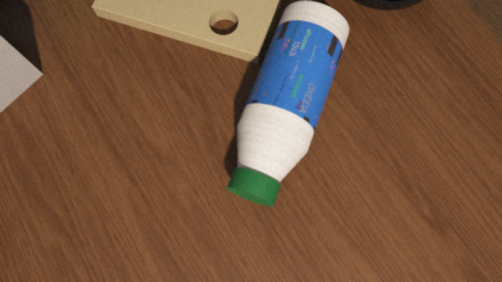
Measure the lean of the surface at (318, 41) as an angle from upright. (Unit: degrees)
73 deg.
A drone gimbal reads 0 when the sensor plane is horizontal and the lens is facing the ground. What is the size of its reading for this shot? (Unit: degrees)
17 deg.
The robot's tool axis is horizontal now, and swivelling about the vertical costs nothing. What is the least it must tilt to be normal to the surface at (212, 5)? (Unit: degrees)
90 deg.
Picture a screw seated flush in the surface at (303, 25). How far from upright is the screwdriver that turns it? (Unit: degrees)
13 deg.
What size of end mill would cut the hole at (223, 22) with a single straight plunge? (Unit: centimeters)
2 cm.
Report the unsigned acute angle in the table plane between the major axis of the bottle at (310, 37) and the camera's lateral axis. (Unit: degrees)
69 deg.
